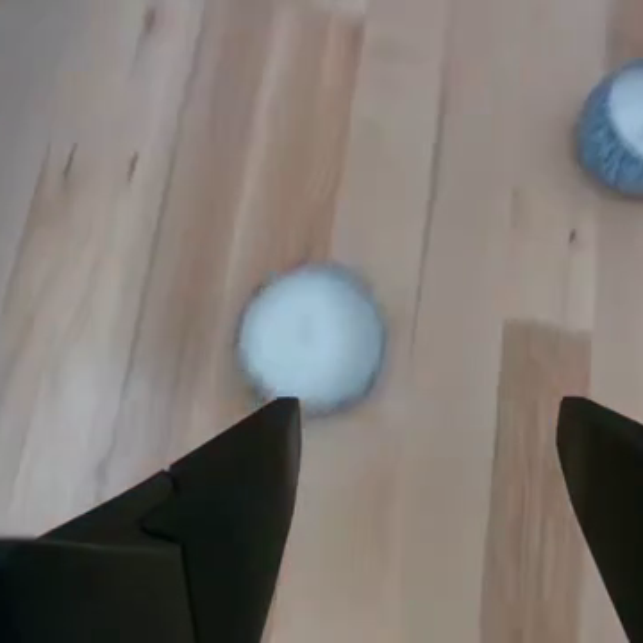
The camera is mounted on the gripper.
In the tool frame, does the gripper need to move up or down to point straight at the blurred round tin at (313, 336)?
Go down.

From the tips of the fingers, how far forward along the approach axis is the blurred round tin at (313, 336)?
It's 124 millimetres.

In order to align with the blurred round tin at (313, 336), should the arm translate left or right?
Left, judging by the image.

